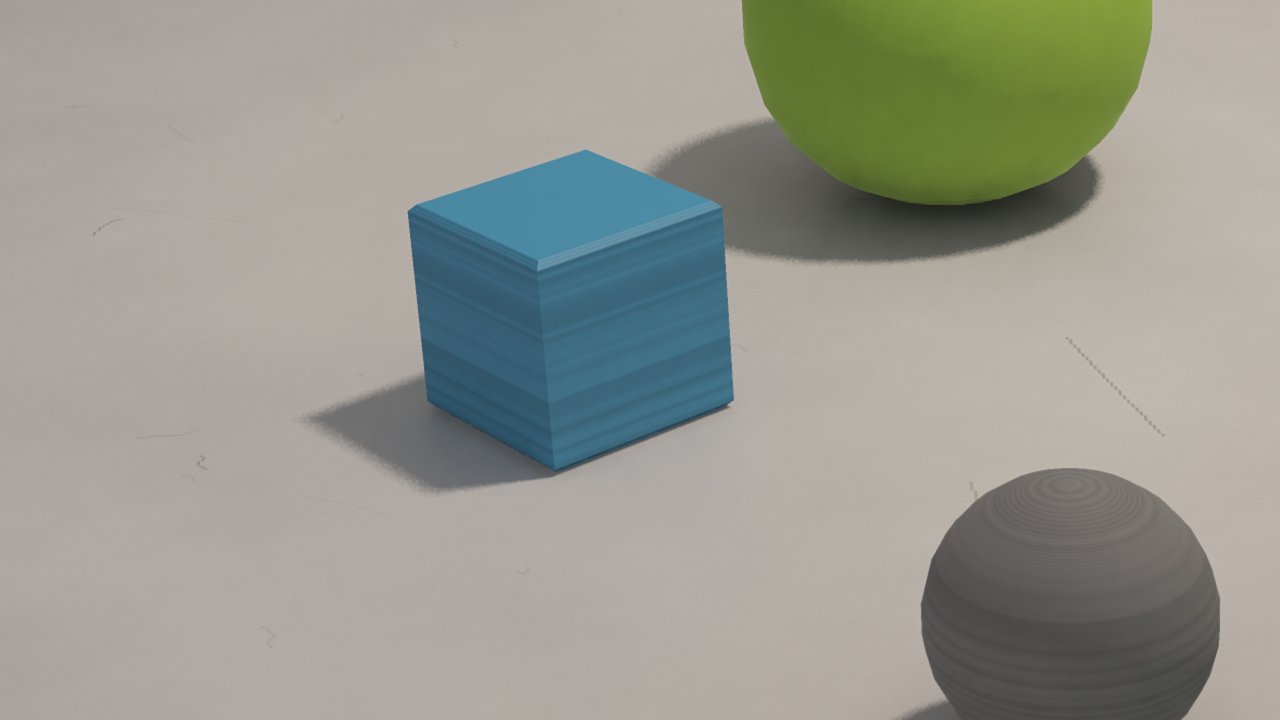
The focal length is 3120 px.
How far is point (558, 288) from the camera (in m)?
0.53
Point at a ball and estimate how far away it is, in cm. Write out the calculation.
Pixel: (1070, 603)
Edge pixels: (923, 594), (1218, 594)
Size in the image = 1218 - 923 = 295 px
True size ~ 4.1 cm
Distance = focal length * true size / size in the image = 3120 * 4.1 / 295 = 43.4 cm
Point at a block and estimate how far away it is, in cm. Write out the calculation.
Pixel: (572, 307)
Edge pixels: (420, 326), (727, 294)
Size in the image = sqrt((727 - 420)**2 + (326 - 294)**2) = 309 px
True size ~ 5.6 cm
Distance = focal length * true size / size in the image = 3120 * 5.6 / 309 = 56.5 cm
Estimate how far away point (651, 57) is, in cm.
74.4
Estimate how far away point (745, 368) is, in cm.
57.7
